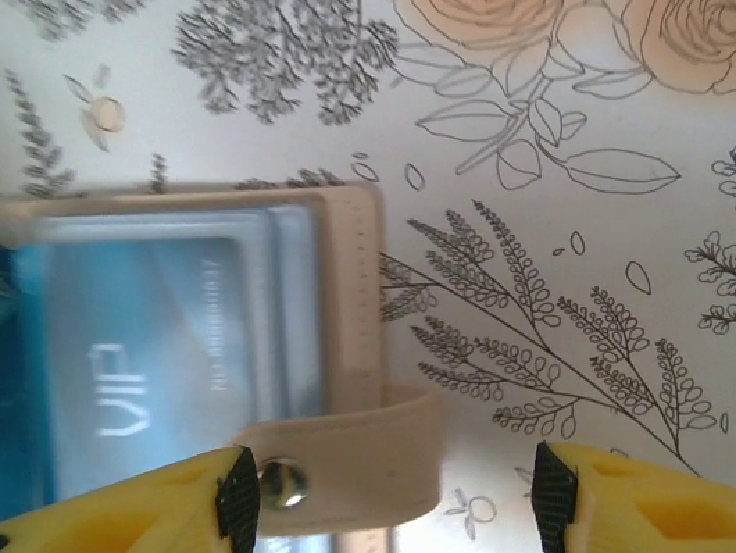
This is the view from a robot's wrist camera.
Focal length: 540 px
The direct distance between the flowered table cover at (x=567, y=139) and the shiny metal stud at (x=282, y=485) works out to 8.4 cm.
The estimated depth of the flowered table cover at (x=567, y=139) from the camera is 10.2 cm.
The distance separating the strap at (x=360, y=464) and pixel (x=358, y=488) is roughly 0.5 cm.
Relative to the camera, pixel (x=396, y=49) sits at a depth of 10.7 cm.
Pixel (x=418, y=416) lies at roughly 10.3 cm from the camera.
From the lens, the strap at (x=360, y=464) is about 10.1 cm away.
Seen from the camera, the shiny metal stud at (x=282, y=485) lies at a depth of 10.1 cm.
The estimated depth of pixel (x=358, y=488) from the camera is 10.2 cm.
